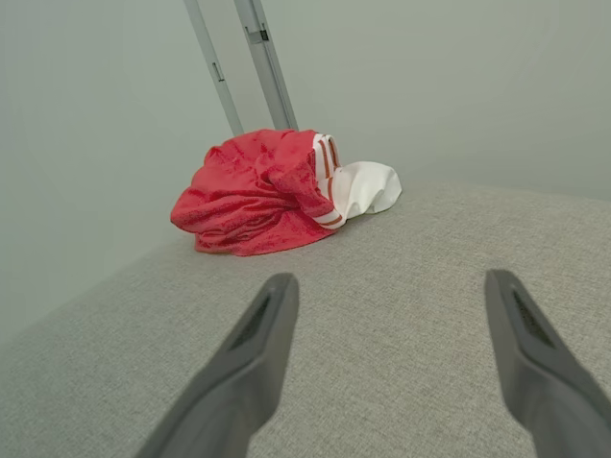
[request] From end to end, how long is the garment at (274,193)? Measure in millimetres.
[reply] 202
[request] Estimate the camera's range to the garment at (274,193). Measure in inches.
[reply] 16.6
